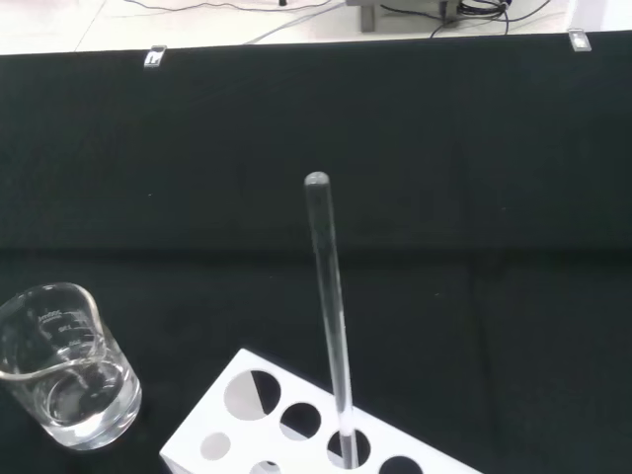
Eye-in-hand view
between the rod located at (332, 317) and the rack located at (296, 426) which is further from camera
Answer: the rack
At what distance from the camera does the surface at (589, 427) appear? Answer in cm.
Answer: 38.9 centimetres
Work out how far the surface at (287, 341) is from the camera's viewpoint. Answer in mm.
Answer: 448 millimetres
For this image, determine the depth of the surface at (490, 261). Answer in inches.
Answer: 19.2 inches
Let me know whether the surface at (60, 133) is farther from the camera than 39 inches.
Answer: nope
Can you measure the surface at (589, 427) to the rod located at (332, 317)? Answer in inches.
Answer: 9.5 inches
